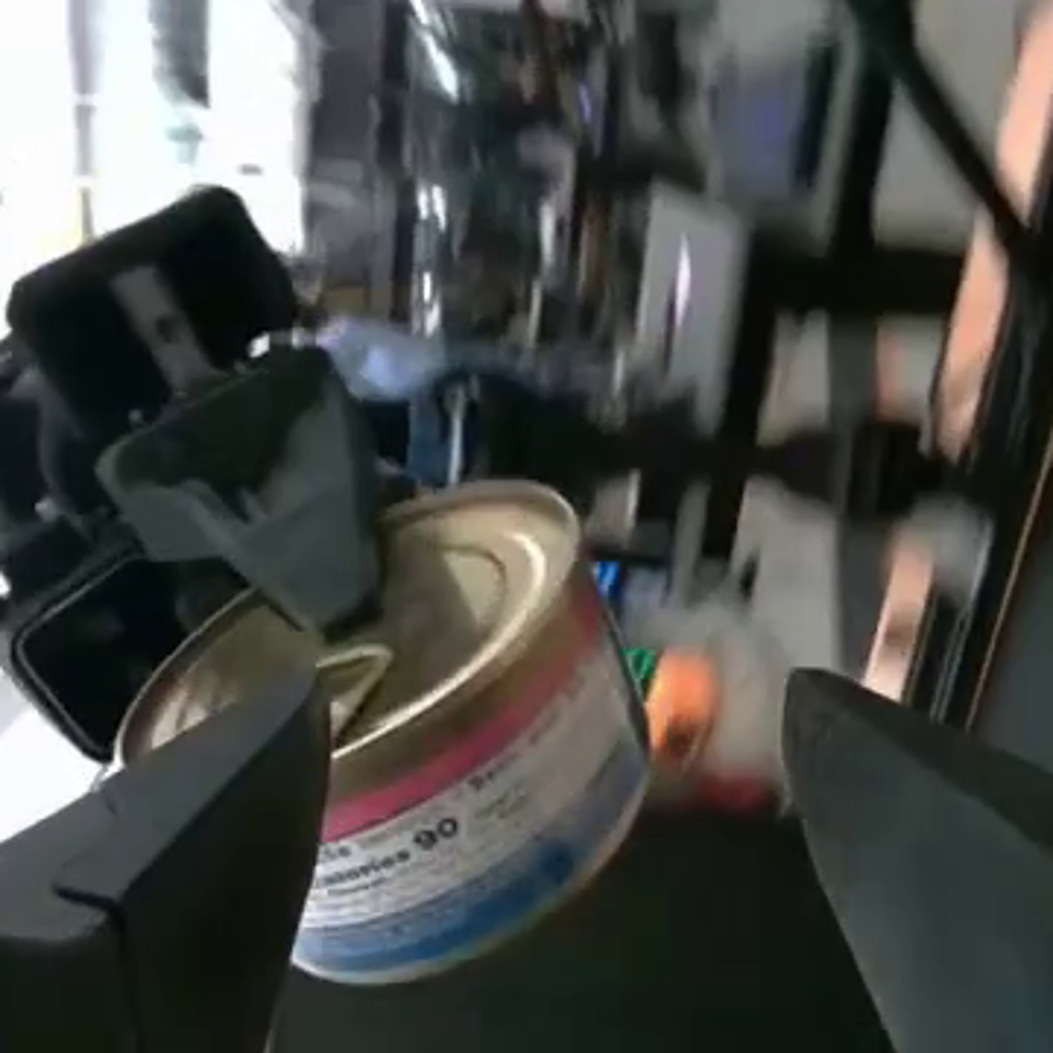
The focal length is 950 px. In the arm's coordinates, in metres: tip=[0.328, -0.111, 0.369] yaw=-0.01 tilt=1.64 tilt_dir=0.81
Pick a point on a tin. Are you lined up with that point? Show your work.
Tin: at (451, 729)
Going straight down, the gripper lands: right of the image
Gap right in the image ≈ 0.000 m
Gap up in the image ≈ 0.024 m
Image right, in the arm's axes = (cos(yaw), sin(yaw)) = (cos(-0.01), sin(-0.01)) = (1.000, -0.010)
Image up, in the arm's axes = (-sin(yaw), cos(yaw)) = (0.010, 1.000)
Move = gap right · image right + gap up · image up = 0.000 · (1.000, -0.010) + 0.024 · (0.010, 1.000) = (0.000, 0.024) m
New position = tip + move = (0.328, -0.111) + (0.000, 0.024) = (0.328, -0.087) m
Distance to move = √(0.000² + 0.024²) = 0.024 m
Lined up (within 0.02 m)? 0.024 ≥ 0.02, so no
